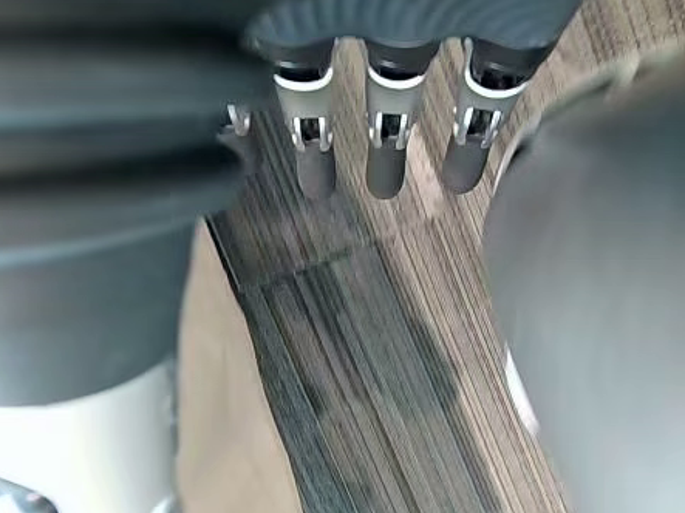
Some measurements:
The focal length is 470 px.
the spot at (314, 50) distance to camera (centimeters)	11.3
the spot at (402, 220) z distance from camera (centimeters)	61.0
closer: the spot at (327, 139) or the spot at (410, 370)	spot at (327, 139)
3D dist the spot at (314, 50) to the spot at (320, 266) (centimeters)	55.4
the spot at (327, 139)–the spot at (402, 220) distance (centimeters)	46.3
